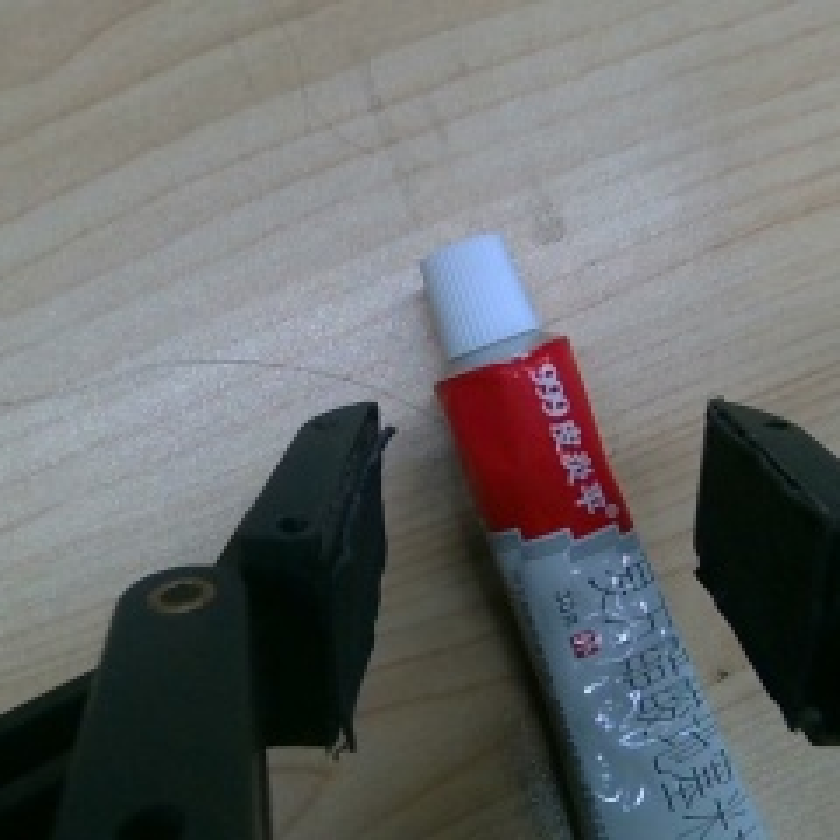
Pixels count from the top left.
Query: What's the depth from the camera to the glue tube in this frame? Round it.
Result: 10 cm
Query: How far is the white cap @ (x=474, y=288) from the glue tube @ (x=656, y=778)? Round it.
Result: 7 cm
